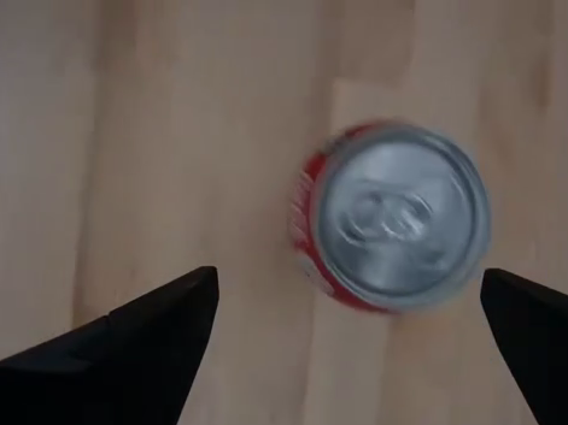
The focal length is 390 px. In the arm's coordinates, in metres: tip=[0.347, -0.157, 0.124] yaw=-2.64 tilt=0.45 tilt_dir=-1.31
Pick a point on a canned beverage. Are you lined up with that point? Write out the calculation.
Canned beverage: at (390, 216)
Going straight down, the gripper lands at: (349, 286)
Error right in the image ≈ 0.012 m
Error up in the image ≈ 0.021 m
Image right, in the arm's axes = (cos(yaw), sin(yaw)) = (cos(-2.64), sin(-2.64)) = (-0.877, -0.481)
Image up, in the arm's axes = (-sin(yaw), cos(yaw)) = (0.481, -0.877)
Move = error right × image right + error up × image up = 0.012 × (-0.877, -0.481) + 0.021 × (0.481, -0.877) = (0.000, -0.024) m
Goal = tip + move = (0.347, -0.157) + (0.000, -0.024) = (0.347, -0.181) m
Length of the move = √(0.000² + (-0.024)²) = 0.024 m
Lined up (within 0.02 m)? 0.024 ≥ 0.02, so no
